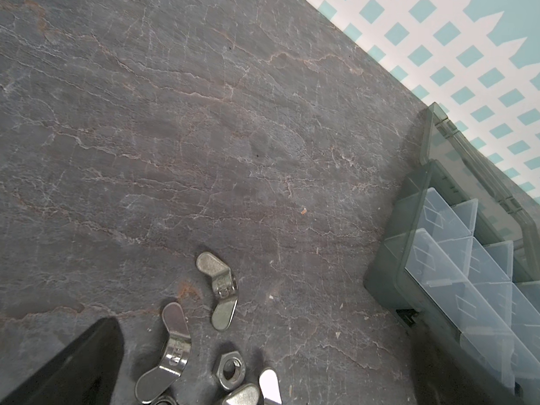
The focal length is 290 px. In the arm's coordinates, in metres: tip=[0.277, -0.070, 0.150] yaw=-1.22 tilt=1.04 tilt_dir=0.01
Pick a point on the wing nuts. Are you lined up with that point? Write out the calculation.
Wing nuts: pixel (223, 290)
Where the gripper would land if lowered straight down: (158, 337)
Gap right in the image: about 0.040 m
Gap up in the image: about 0.029 m
Image right, in the arm's axes = (cos(yaw), sin(yaw)) = (cos(-1.22), sin(-1.22)) = (0.344, -0.939)
Image up, in the arm's axes = (-sin(yaw), cos(yaw)) = (0.939, 0.344)
Move = gap right * image right + gap up * image up = 0.040 * (0.344, -0.939) + 0.029 * (0.939, 0.344) = (0.041, -0.028) m
New position = tip + move = (0.277, -0.070) + (0.041, -0.028) = (0.318, -0.098) m
Distance to move = sqrt(0.041^2 + (-0.028)^2) = 0.050 m
Lined up (within 0.02 m)? 0.050 >= 0.02, so no
